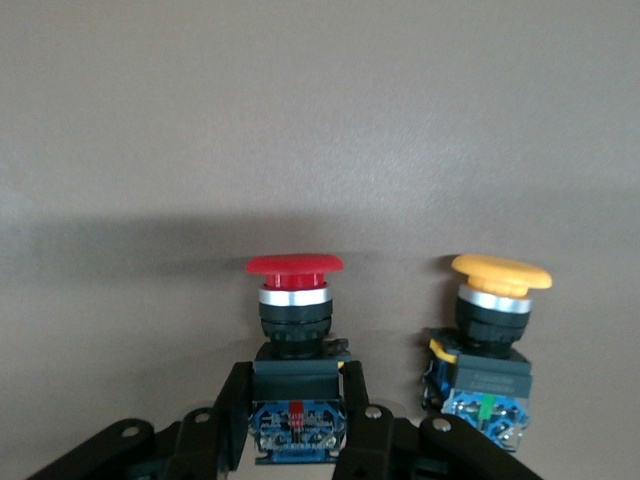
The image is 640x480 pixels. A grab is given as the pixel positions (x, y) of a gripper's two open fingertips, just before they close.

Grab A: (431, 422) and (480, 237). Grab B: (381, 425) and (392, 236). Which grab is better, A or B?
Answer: A

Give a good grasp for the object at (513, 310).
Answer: [[406, 329], [530, 343]]

